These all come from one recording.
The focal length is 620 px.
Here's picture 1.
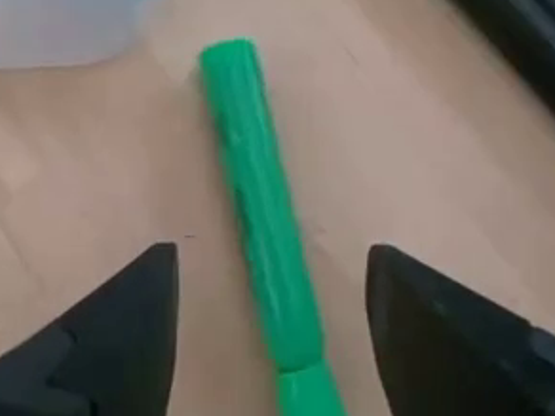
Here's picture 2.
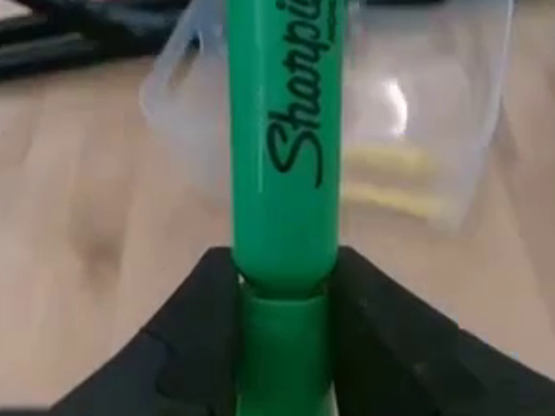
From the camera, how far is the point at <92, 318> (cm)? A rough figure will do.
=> Approx. 37 centimetres.
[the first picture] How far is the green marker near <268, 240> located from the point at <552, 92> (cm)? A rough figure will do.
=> Approx. 12 centimetres.
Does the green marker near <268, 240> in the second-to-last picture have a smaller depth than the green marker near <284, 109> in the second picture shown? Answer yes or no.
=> No.
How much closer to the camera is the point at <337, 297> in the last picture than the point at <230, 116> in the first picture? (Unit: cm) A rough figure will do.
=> 9 centimetres.
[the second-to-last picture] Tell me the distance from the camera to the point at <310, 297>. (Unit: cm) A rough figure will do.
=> Approx. 18 centimetres.
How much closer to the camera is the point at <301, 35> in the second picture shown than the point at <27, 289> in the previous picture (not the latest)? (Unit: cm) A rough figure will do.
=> 8 centimetres.
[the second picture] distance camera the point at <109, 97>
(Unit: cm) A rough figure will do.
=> Approx. 49 centimetres.
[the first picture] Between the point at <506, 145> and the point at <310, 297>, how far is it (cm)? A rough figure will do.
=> Approx. 10 centimetres.
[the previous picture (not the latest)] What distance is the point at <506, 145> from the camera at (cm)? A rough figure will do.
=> Approx. 22 centimetres.
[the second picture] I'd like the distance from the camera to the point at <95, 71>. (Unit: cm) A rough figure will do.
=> Approx. 51 centimetres.
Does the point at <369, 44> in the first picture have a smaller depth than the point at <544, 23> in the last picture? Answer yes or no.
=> Yes.
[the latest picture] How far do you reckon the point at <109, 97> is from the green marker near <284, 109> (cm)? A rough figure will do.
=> Approx. 43 centimetres.
